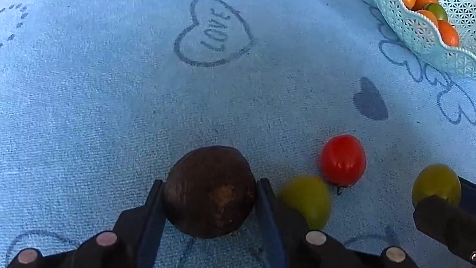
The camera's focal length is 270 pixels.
If the yellow-green tomato seen at x=306, y=201 were pushed to the blue cloth seen at x=125, y=72, would it move closer to the viewer or farther from the viewer? Farther.
On the image's horizontal axis, does the yellow-green tomato seen at x=306, y=201 fall left or right of the dark brown round fruit seen at x=211, y=198? Right.
To reach where the dark brown round fruit seen at x=211, y=198 sits, must the blue cloth seen at x=125, y=72 move closer to the camera or farther from the camera? Closer.
As the image shows it, is the blue cloth seen at x=125, y=72 left or right of the dark brown round fruit seen at x=211, y=198? Left.
To get the red tomato seen at x=342, y=159 over to the blue cloth seen at x=125, y=72, would it have to go right or left in the image? Left.
Is the width of the dark brown round fruit seen at x=211, y=198 shorter than 50 mm? (yes/no) Yes.
